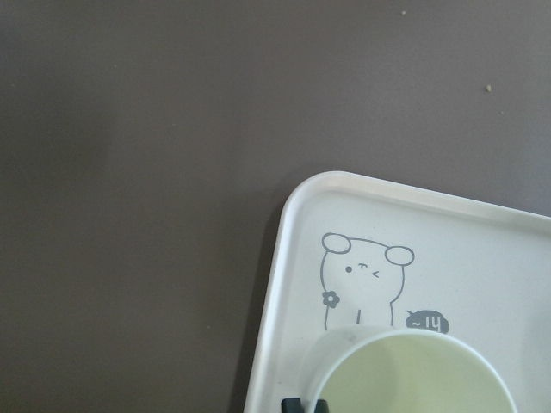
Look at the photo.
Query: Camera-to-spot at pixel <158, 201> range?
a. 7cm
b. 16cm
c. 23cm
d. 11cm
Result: c
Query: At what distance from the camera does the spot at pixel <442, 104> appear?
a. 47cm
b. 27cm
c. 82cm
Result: b
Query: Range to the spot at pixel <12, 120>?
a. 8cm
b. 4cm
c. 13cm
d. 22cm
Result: d
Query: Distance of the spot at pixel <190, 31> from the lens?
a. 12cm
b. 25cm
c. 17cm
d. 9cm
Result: b
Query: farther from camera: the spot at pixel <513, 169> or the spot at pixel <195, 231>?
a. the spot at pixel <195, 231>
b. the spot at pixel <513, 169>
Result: b
